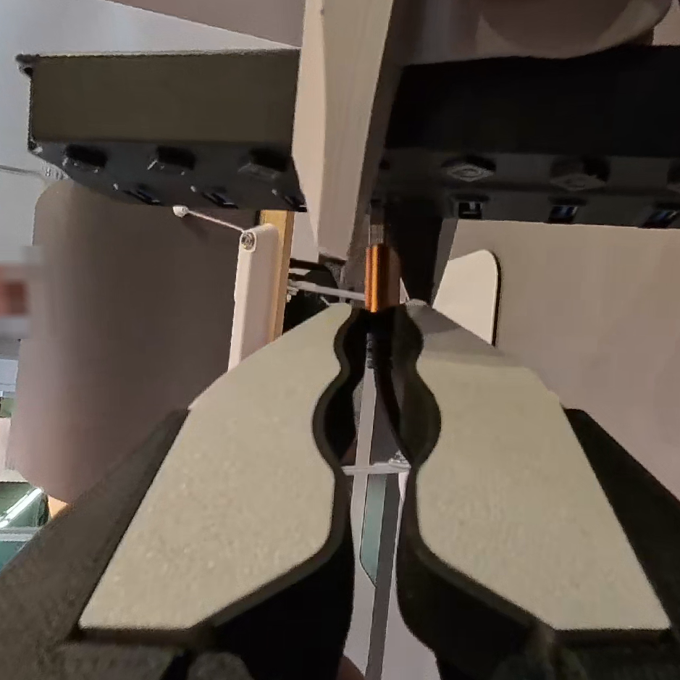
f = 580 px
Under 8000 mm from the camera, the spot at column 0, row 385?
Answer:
yes
